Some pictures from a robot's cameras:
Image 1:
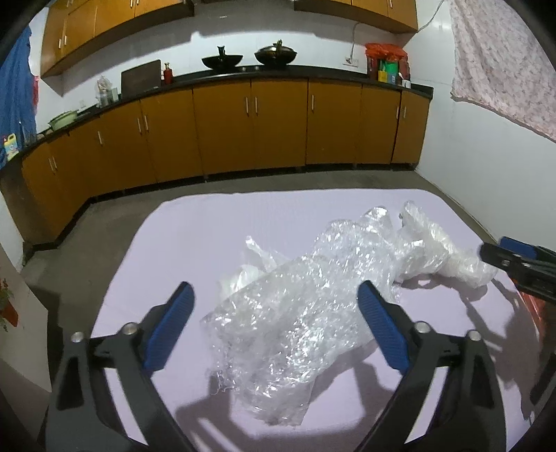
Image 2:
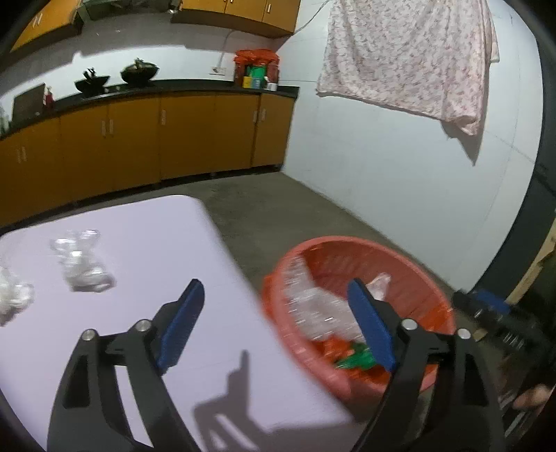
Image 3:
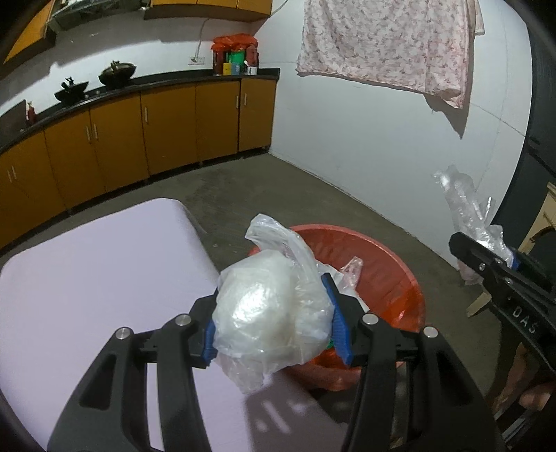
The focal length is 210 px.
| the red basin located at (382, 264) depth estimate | 36 cm |
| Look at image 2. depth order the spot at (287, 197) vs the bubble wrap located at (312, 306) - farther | the spot at (287, 197) |
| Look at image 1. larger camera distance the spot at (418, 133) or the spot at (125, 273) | the spot at (418, 133) |
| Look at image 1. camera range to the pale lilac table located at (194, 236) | 26 cm |
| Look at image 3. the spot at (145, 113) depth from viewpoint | 108 cm |
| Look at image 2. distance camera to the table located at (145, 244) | 26 cm |
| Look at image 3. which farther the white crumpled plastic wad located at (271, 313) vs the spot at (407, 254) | the spot at (407, 254) |
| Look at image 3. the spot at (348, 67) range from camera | 106 cm |
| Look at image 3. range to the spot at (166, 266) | 27 cm |
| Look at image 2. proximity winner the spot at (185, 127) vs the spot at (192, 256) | the spot at (192, 256) |
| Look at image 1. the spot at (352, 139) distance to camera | 145 cm |
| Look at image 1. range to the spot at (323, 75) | 113 cm |
